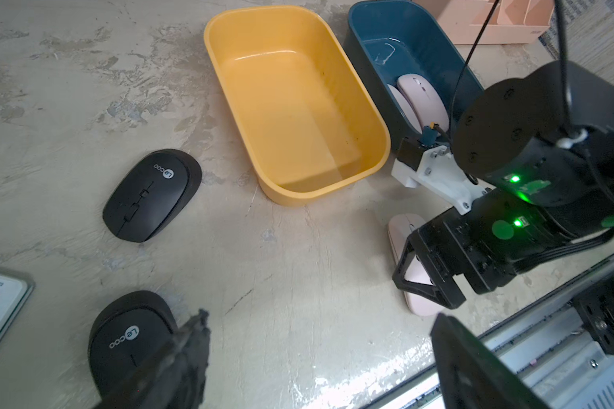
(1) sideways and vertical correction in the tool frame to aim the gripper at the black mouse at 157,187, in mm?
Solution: left: 164; down: 36
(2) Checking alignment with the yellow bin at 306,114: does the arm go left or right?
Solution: left
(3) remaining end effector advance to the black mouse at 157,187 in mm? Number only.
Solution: 163
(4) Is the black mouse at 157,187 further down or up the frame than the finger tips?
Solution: up
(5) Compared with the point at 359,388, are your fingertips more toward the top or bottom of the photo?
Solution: top
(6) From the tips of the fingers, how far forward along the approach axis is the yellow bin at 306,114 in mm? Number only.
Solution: 301
